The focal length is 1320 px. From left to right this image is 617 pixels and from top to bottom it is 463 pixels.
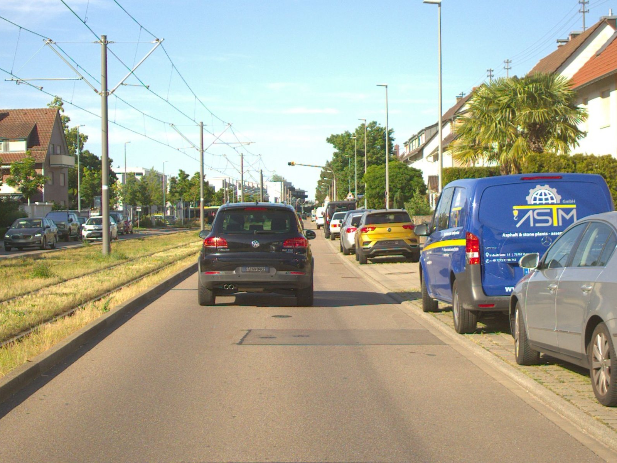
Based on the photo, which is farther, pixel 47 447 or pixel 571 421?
pixel 571 421

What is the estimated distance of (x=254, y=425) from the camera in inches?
369

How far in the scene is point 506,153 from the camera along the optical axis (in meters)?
42.8

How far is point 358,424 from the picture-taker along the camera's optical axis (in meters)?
9.55

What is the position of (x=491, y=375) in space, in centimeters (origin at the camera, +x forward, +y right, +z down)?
(1229, 170, 132)

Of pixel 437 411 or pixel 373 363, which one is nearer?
pixel 437 411

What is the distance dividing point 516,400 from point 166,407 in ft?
9.30

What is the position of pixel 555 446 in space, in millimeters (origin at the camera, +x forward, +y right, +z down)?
(8621, 1604, 1384)

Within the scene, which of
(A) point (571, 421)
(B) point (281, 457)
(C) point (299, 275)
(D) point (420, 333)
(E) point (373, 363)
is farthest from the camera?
(C) point (299, 275)

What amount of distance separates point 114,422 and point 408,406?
2321mm

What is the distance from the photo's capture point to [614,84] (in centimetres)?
4851

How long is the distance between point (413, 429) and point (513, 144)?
1333 inches

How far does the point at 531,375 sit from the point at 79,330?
20.5ft

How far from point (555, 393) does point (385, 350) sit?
3.74 metres

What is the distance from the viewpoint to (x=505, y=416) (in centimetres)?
980

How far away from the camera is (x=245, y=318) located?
18.5 metres

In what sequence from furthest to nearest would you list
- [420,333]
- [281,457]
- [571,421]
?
[420,333]
[571,421]
[281,457]

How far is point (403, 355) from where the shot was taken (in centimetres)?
1386

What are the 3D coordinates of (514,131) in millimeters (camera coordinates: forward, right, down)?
(38384, 5967, -2875)

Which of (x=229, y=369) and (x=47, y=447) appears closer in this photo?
(x=47, y=447)

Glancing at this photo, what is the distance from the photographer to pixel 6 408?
1003 centimetres

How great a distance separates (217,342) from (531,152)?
24107 mm

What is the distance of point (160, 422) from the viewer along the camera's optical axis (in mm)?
9532
